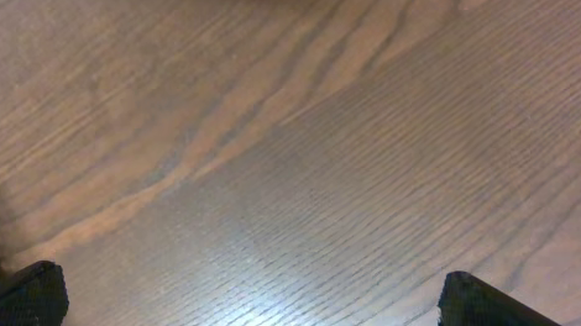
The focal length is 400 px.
Prompt: Where along the depth axis is point <432, 272>, counting from the camera? Roughly is fine. Answer in a sentence.
Response: Relative to the camera, point <432, 272> sits at a depth of 12 inches.

Prompt: Determine the distance from point <195, 29> to point <564, 279>. Roughly is fine. Answer in a sentence.
Response: Point <564, 279> lies at a distance from point <195, 29> of about 12 inches.

Prompt: What is the distance between the camera and point <195, 29>? Roughly is fine. Answer in a sentence.
Response: From where the picture was taken, point <195, 29> is about 11 inches away.

Prompt: Tell me the distance between the camera and point <69, 29>. Roughly is fine. Answer in a sentence.
Response: In camera coordinates, point <69, 29> has a depth of 11 inches.

Prompt: what depth is point <564, 279> at
Roughly is fine. Answer in a sentence.
Response: Looking through the camera, point <564, 279> is about 12 inches away.

Prompt: Depth reading at point <242, 8>? Roughly is fine. Answer in a sentence.
Response: The camera is separated from point <242, 8> by 11 inches.

Prompt: does point <419, 143> exceed 20 inches in distance from the camera
Response: No.

Prompt: How much distance separates the camera from point <519, 71>? Roughly is fine. Answer in a sentence.
Response: Point <519, 71> has a depth from the camera of 11 inches.

